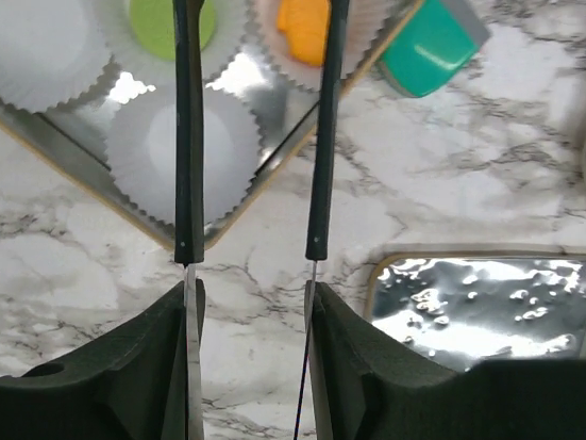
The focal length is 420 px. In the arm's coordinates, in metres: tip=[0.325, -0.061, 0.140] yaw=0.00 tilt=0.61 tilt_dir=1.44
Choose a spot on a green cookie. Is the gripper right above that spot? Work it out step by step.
Green cookie: pixel (152, 11)
Going straight down, the gripper lands at: (243, 214)
Offset right in the picture: about -0.047 m
Offset up in the picture: about 0.114 m
Picture right, in the arm's axes = (cos(yaw), sin(yaw)) = (cos(0.00), sin(0.00)) = (1.000, 0.000)
Picture up, in the arm's axes = (-sin(yaw), cos(yaw)) = (0.000, 1.000)
Move = offset right * picture right + offset up * picture up = -0.047 * (1.000, 0.000) + 0.114 * (0.000, 1.000) = (-0.047, 0.114) m
Target = tip + move = (0.325, -0.061) + (-0.047, 0.114) = (0.278, 0.053) m
Length of the move = sqrt((-0.047)^2 + 0.114^2) = 0.123 m
Lined up (within 0.02 m)? 0.123 >= 0.02, so no
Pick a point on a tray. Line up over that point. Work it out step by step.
Tray: pixel (67, 135)
Going straight down, the gripper lands at: (243, 214)
Offset right in the picture: about -0.102 m
Offset up in the picture: about 0.050 m
Picture right, in the arm's axes = (cos(yaw), sin(yaw)) = (cos(0.00), sin(0.00)) = (1.000, 0.000)
Picture up, in the arm's axes = (-sin(yaw), cos(yaw)) = (0.000, 1.000)
Move = offset right * picture right + offset up * picture up = -0.102 * (1.000, 0.000) + 0.050 * (0.000, 1.000) = (-0.102, 0.050) m
Target = tip + move = (0.325, -0.061) + (-0.102, 0.050) = (0.223, -0.011) m
Length of the move = sqrt((-0.102)^2 + 0.050^2) = 0.114 m
Lined up before the move (within 0.02 m)? 0.114 >= 0.02, so no
